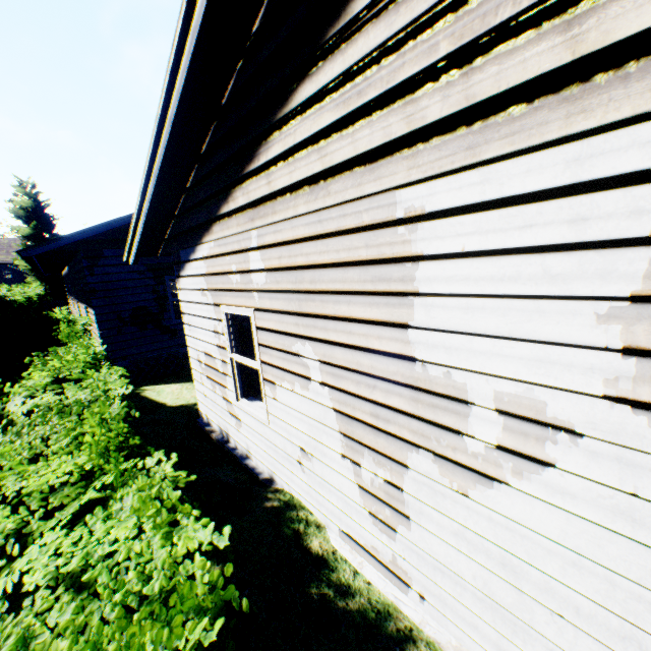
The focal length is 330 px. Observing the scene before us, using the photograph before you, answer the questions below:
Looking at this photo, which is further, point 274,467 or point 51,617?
point 274,467

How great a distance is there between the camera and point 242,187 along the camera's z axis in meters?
3.73

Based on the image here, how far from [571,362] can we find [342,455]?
2235mm

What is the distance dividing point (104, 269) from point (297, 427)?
8988 millimetres

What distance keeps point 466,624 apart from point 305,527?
1780 millimetres

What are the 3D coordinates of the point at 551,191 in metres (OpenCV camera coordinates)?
(1.07, -0.63, 1.54)

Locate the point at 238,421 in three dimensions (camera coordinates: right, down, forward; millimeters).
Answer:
(-1408, 1556, 5270)

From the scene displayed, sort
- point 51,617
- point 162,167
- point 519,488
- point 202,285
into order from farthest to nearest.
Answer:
1. point 202,285
2. point 162,167
3. point 519,488
4. point 51,617

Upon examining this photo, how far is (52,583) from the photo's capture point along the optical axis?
1.67 meters

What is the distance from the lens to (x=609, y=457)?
1562 mm

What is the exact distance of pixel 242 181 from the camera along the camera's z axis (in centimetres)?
371

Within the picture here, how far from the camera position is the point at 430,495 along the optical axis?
246cm

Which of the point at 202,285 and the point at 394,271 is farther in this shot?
the point at 202,285

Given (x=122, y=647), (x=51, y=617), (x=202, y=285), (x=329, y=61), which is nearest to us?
(x=122, y=647)

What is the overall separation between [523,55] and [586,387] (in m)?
1.60

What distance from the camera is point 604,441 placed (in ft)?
5.13

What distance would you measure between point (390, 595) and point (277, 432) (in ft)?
6.81

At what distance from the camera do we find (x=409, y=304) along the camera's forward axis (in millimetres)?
2277

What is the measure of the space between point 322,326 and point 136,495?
190 cm

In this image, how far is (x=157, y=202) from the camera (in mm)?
4957

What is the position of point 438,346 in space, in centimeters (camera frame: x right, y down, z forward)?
(75, 14, 216)

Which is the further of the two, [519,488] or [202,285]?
[202,285]

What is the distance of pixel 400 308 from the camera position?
92.4 inches
